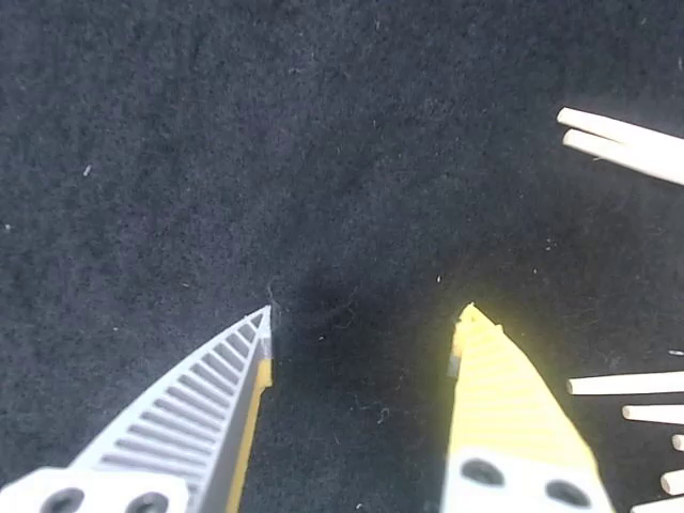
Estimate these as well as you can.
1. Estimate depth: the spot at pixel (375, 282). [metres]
roughly 0.133 m
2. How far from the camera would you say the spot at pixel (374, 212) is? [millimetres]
roughly 131 mm
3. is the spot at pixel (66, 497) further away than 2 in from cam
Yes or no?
yes
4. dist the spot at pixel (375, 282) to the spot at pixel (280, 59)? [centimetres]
roughly 6.4 cm
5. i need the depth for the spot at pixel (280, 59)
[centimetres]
roughly 12.6 cm
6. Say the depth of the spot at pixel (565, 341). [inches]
roughly 5.3 in
